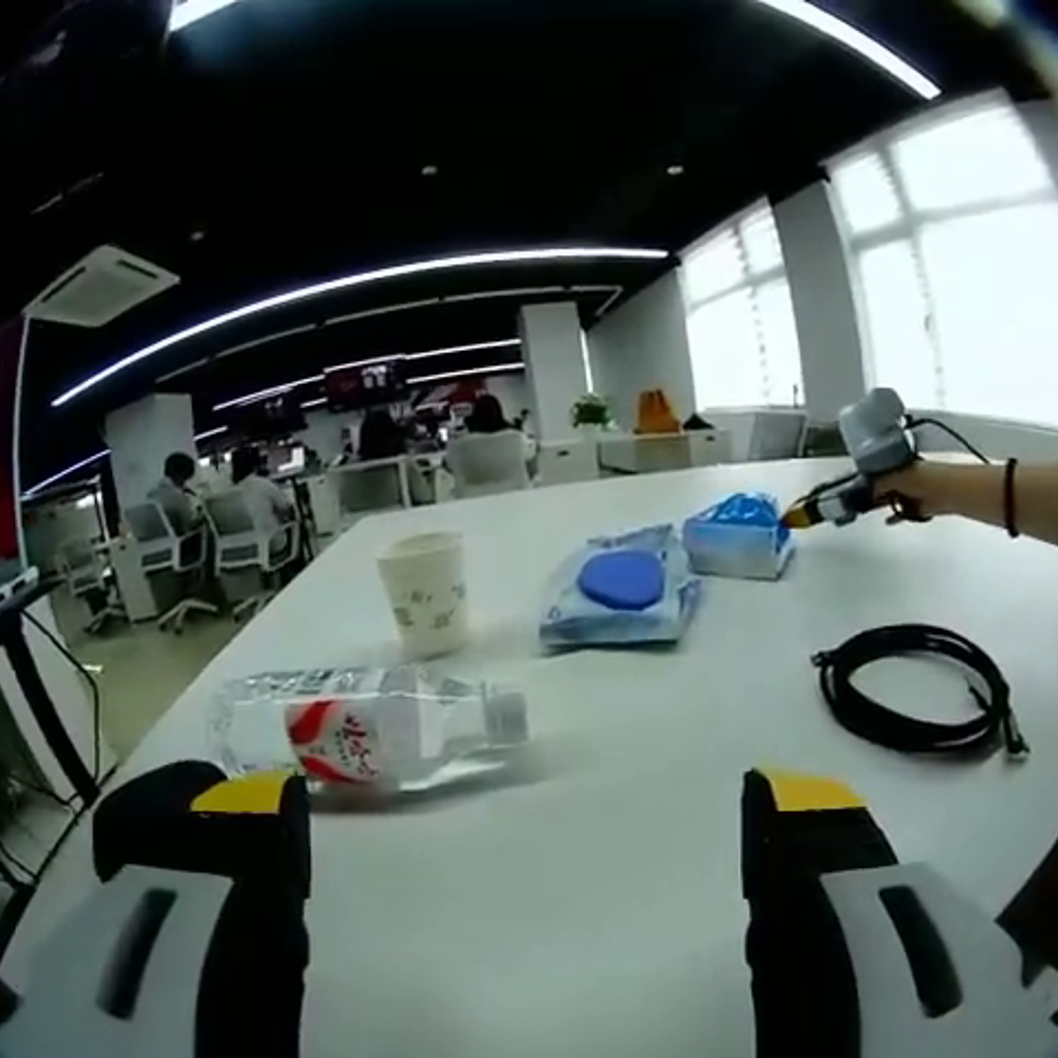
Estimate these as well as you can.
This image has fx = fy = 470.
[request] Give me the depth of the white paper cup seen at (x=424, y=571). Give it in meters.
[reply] Roughly 0.329 meters
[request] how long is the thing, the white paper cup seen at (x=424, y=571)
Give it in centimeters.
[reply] Roughly 9.8 centimeters
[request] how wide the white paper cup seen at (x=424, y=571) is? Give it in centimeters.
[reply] Roughly 5.9 centimeters
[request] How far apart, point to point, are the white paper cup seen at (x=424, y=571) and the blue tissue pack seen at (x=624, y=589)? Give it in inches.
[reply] Roughly 6.6 inches
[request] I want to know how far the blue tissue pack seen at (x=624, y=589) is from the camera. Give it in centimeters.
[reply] Roughly 39.0 centimeters
